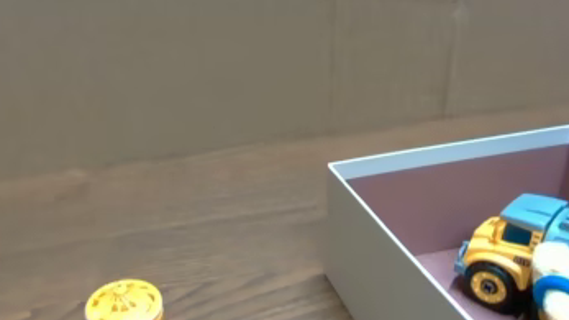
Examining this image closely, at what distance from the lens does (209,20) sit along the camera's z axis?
0.556 m

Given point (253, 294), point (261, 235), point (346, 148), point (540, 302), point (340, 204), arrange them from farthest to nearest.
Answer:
point (346, 148) → point (261, 235) → point (253, 294) → point (340, 204) → point (540, 302)

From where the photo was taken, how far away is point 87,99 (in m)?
0.550

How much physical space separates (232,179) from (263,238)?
0.384 feet

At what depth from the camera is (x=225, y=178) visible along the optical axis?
552mm

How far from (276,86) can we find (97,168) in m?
0.220

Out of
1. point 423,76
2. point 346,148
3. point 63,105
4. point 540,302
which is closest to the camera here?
point 540,302

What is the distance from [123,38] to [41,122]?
12.5 centimetres

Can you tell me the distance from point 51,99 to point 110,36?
91mm

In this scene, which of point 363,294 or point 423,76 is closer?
point 363,294

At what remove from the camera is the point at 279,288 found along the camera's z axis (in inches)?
15.20

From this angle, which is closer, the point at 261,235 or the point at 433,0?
the point at 261,235

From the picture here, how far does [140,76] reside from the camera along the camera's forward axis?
1.829ft

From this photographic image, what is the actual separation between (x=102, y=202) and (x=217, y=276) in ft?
0.575

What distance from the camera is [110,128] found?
0.569 meters

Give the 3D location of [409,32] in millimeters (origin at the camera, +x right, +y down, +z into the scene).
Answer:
(135, -140, 628)

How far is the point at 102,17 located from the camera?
0.523 m

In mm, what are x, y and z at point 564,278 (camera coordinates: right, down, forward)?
(151, 65, 306)

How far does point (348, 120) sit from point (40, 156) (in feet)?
1.166

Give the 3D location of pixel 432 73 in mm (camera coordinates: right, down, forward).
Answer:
(168, -99, 657)

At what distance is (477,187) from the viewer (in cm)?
40.8

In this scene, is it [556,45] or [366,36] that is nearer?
[366,36]

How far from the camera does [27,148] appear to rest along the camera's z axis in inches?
21.70
